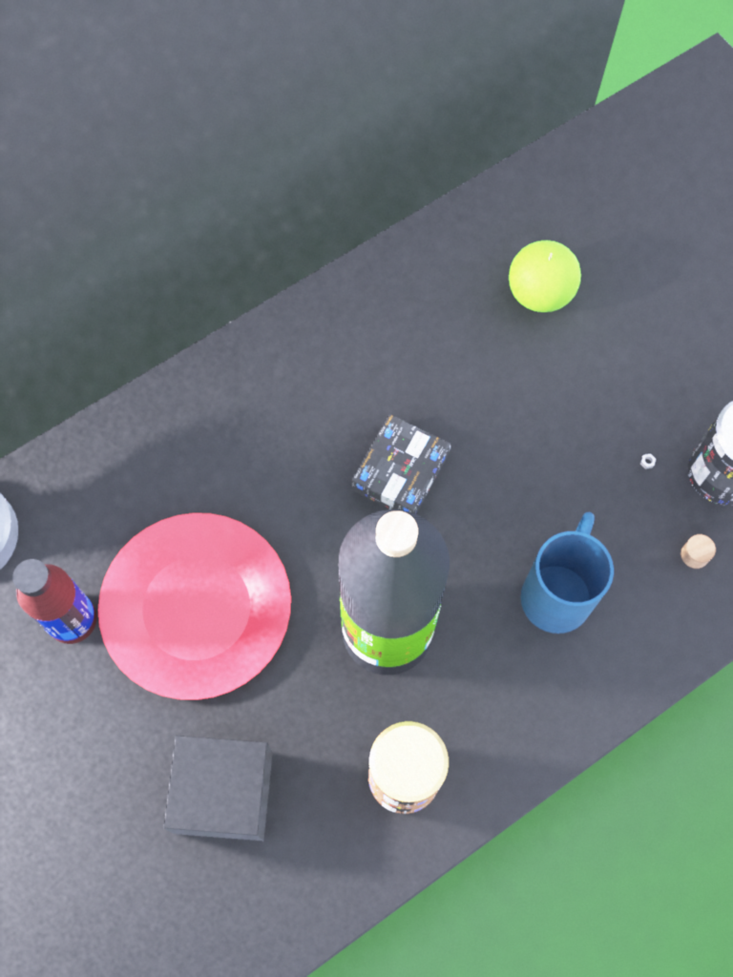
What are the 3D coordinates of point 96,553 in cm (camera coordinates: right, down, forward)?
(-27.0, 6.5, 116.6)

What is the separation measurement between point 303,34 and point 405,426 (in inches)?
16.39

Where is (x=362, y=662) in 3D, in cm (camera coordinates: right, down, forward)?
(-0.4, 16.5, 110.7)

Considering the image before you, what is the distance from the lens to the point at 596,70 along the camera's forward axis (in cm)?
164.2

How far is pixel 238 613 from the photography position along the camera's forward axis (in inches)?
44.92

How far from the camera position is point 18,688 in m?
1.118

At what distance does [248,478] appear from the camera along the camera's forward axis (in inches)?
47.03

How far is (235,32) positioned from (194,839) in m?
0.769

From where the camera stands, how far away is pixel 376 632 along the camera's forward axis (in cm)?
96.6

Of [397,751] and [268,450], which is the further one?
[268,450]

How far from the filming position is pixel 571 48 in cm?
155.0

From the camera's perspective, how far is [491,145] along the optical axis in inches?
64.47

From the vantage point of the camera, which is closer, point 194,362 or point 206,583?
point 206,583

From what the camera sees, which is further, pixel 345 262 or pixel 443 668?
pixel 345 262

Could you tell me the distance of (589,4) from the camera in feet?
4.878

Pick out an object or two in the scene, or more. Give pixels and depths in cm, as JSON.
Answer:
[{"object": "mug", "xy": [568, 578], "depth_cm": 115.5}, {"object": "bottle", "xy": [54, 601], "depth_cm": 102.5}]

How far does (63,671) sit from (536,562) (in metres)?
0.465

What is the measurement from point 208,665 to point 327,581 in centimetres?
14.2
